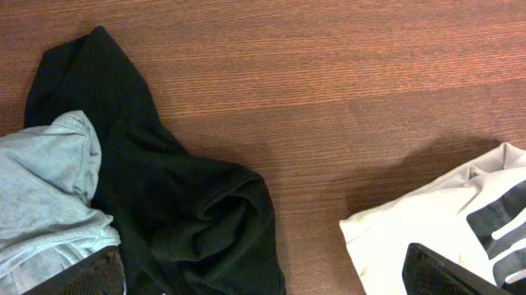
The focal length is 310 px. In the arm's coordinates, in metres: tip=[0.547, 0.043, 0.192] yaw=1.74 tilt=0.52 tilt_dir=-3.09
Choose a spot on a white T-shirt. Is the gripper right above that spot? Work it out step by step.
White T-shirt: pixel (485, 216)
Spot straight below the gripper: (251, 202)
Offset right in the picture ~ 0.198 m
Offset up in the picture ~ -0.010 m
Picture right, in the arm's axes = (cos(yaw), sin(yaw)) = (cos(1.74), sin(1.74)) = (-0.168, 0.986)
Picture up, in the arm's axes = (-sin(yaw), cos(yaw)) = (-0.986, -0.168)
Move = offset right * picture right + offset up * picture up = 0.198 * (-0.168, 0.986) + (-0.010) * (-0.986, -0.168) = (-0.023, 0.197) m
New position = tip + move = (0.547, 0.043) + (-0.023, 0.197) = (0.524, 0.240) m
Length of the move = sqrt((-0.023)**2 + 0.197**2) = 0.198 m
Lined up (within 0.02 m)? 0.198 >= 0.02, so no
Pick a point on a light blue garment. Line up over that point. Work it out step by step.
Light blue garment: pixel (33, 229)
Spot straight below the gripper: (251, 202)
Offset right in the picture ~ -0.169 m
Offset up in the picture ~ -0.020 m
Picture right, in the arm's axes = (cos(yaw), sin(yaw)) = (cos(1.74), sin(1.74)) = (-0.168, 0.986)
Picture up, in the arm's axes = (-sin(yaw), cos(yaw)) = (-0.986, -0.168)
Move = offset right * picture right + offset up * picture up = -0.169 * (-0.168, 0.986) + (-0.020) * (-0.986, -0.168) = (0.048, -0.163) m
New position = tip + move = (0.547, 0.043) + (0.048, -0.163) = (0.595, -0.120) m
Length of the move = sqrt(0.048**2 + (-0.163)**2) = 0.170 m
Lined up before moving (within 0.02 m)? 0.170 >= 0.02, so no
